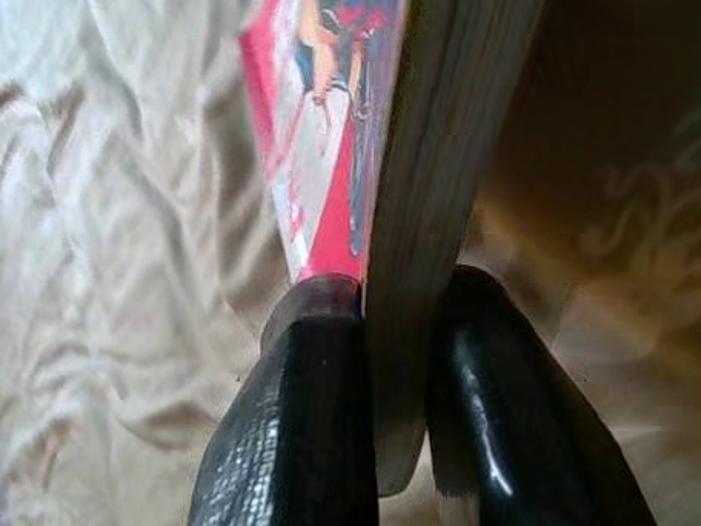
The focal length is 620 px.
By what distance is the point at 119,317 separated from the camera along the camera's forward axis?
1.244 ft

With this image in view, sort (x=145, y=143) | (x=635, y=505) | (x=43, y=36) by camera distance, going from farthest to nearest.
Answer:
1. (x=43, y=36)
2. (x=145, y=143)
3. (x=635, y=505)

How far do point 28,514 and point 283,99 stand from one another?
456mm

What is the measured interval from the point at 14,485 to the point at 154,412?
11.63 inches

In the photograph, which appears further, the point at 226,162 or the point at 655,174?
the point at 226,162

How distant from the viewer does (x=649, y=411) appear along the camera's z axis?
0.416 ft

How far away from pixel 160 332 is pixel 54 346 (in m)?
0.202

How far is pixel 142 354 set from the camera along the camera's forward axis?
345 mm

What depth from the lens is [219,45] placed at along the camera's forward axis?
11.81 inches

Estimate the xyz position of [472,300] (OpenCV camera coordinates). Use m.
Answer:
(0.015, 0.005, 0.074)

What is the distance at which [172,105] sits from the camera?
343mm

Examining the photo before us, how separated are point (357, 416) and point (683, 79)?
0.101 metres

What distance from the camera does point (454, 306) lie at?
0.244 feet

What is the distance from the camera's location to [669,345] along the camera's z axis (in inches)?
4.86

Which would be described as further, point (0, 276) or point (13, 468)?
point (0, 276)

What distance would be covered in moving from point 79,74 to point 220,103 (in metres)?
0.266

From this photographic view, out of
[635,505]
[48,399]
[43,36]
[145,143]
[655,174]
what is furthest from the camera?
[43,36]

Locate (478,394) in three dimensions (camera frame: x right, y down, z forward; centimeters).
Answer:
(1.4, 1.4, 6.5)

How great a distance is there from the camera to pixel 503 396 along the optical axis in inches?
2.52

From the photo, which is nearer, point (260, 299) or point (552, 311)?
point (552, 311)

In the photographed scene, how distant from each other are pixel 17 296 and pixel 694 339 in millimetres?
604

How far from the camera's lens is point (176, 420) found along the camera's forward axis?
0.302 metres

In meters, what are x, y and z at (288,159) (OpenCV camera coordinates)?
(-0.018, -0.029, 0.174)
